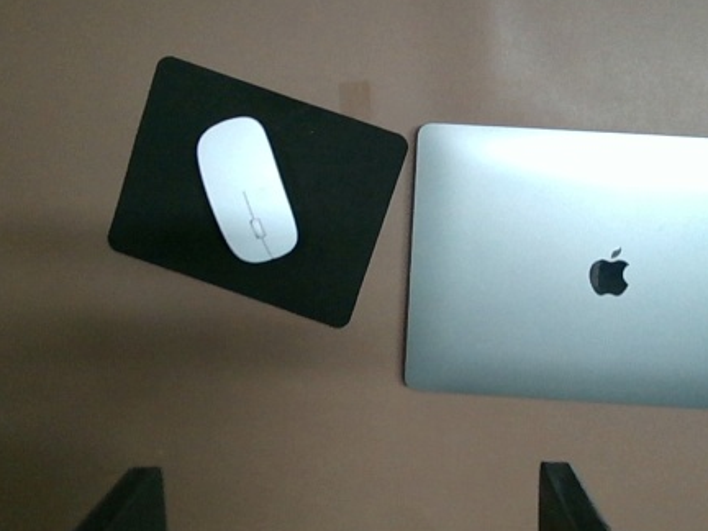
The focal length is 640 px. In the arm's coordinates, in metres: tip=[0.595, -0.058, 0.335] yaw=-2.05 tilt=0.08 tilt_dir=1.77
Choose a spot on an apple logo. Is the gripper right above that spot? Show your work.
Apple logo: at (607, 272)
Where the gripper would land: (408, 258)
Error right in the image ≈ 0.154 m
Error up in the image ≈ -0.012 m
Image right, in the arm's axes = (cos(yaw), sin(yaw)) = (cos(-2.05), sin(-2.05)) = (-0.461, -0.887)
Image up, in the arm's axes = (-sin(yaw), cos(yaw)) = (0.887, -0.461)
Move = error right × image right + error up × image up = 0.154 × (-0.461, -0.887) + (-0.012) × (0.887, -0.461) = (-0.082, -0.131) m
New position = tip + move = (0.595, -0.058) + (-0.082, -0.131) = (0.513, -0.189) m
Distance to move = √((-0.082)² + (-0.131)²) = 0.155 m
Lined up (within 0.02 m)? 0.155 ≥ 0.02, so no
